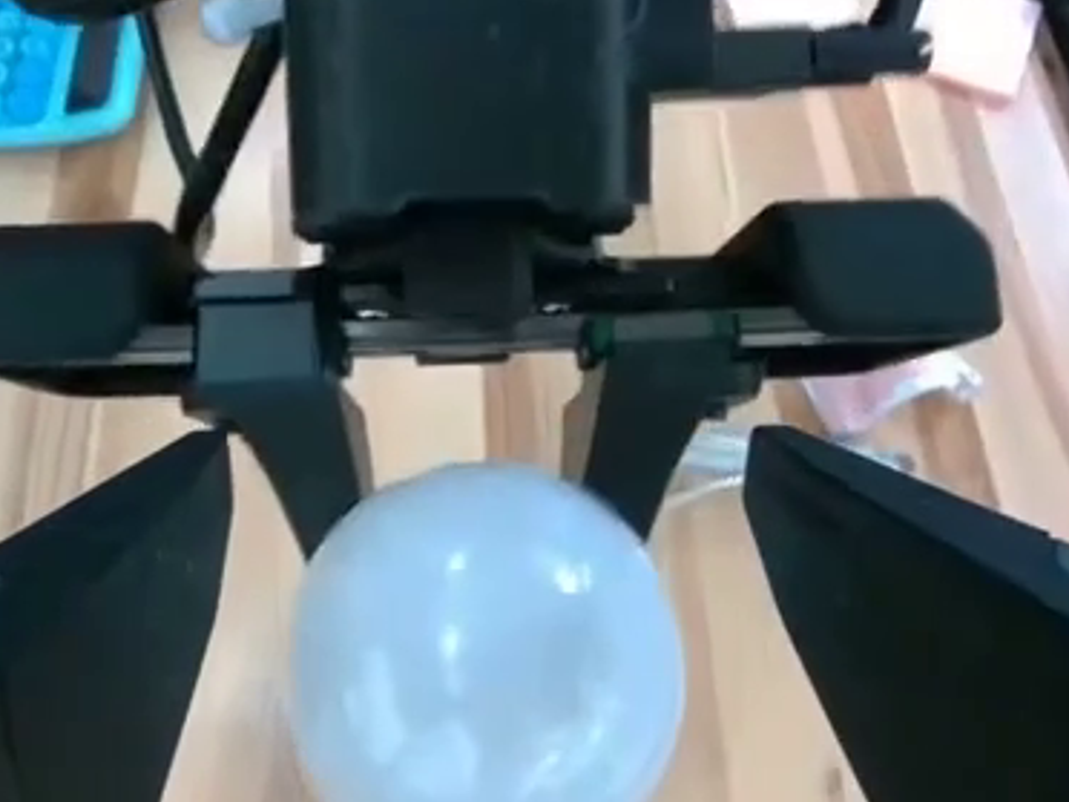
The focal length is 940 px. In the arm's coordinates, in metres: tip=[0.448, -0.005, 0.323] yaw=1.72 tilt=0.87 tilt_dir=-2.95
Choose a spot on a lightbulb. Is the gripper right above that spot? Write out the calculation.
Lightbulb: at (492, 636)
Where the gripper would land: (510, 543)
Gap right in the picture ≈ -0.002 m
Gap up in the picture ≈ -0.013 m
Picture right, in the arm's axes = (cos(yaw), sin(yaw)) = (cos(1.72), sin(1.72)) = (-0.149, 0.989)
Picture up, in the arm's axes = (-sin(yaw), cos(yaw)) = (-0.989, -0.149)
Move = gap right · picture right + gap up · picture up = -0.002 · (-0.149, 0.989) + (-0.013) · (-0.989, -0.149) = (0.013, 0.000) m
Target = tip + move = (0.448, -0.005) + (0.013, 0.000) = (0.461, -0.005) m
Length of the move = √(0.013² + 0.000²) = 0.013 m
Lined up (within 0.02 m)? 0.013 < 0.02, so yes
